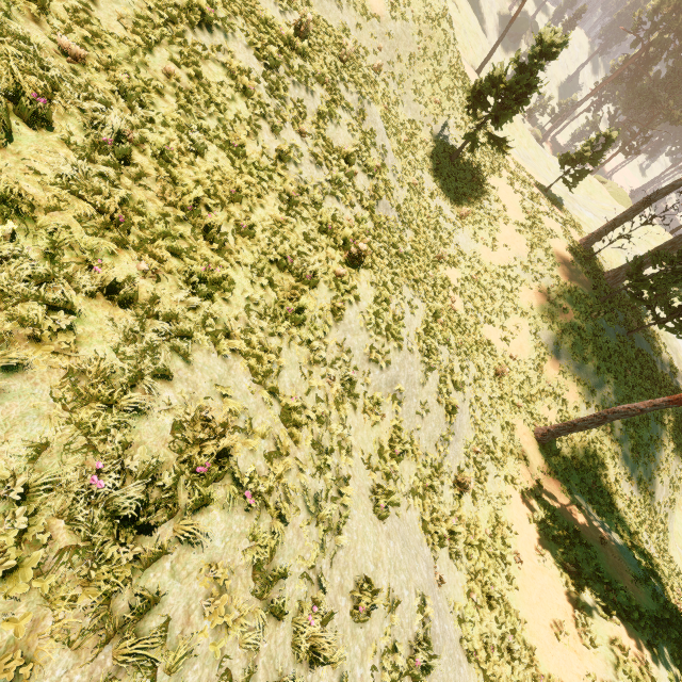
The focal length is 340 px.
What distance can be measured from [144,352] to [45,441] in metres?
1.21

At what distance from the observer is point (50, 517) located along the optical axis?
234cm

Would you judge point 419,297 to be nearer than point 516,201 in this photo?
Yes

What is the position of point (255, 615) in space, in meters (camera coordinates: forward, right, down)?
(3.37, -0.85, 2.71)

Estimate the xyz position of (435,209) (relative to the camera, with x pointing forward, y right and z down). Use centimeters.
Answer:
(2211, 611, -853)

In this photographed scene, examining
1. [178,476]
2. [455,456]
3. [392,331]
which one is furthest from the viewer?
[455,456]

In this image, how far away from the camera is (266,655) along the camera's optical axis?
3.37 meters

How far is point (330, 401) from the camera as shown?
7.38 meters

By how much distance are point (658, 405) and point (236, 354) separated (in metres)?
18.0

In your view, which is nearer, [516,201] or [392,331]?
[392,331]

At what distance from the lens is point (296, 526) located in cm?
443

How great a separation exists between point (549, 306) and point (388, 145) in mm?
14777

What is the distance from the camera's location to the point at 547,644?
10.9 m

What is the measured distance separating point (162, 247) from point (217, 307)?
3.60 feet

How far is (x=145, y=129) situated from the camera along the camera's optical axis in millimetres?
5820

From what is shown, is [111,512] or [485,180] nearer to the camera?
[111,512]

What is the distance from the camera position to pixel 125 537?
259cm

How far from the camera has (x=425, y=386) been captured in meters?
11.5

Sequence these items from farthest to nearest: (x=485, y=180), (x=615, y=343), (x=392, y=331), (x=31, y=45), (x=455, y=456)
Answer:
(x=485, y=180) → (x=615, y=343) → (x=455, y=456) → (x=392, y=331) → (x=31, y=45)

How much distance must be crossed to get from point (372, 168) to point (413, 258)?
4.17 metres

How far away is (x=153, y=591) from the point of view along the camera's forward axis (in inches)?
100

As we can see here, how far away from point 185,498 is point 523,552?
48.8ft

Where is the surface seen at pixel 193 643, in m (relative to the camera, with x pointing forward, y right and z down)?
(2.78, -1.20, 2.47)
